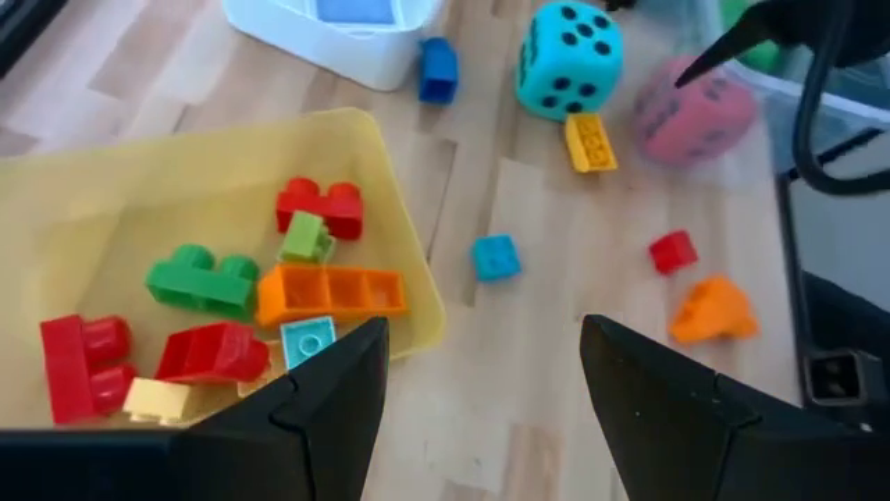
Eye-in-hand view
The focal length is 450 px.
Query: If the box drawn around the orange toy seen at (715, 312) is expanded until it covers the green block seen at (184, 283) too, which vertical edge of the box stays where it was, the left or right one?
Result: Right
Query: Because of the red block seen at (85, 345), which side of the frame is the safe lane, right or left?
Result: Right
Query: If the orange toy were moved halfway toward the red block seen at (85, 345), would it then be right of the red block seen at (85, 345) in the camera's view?
Result: Yes
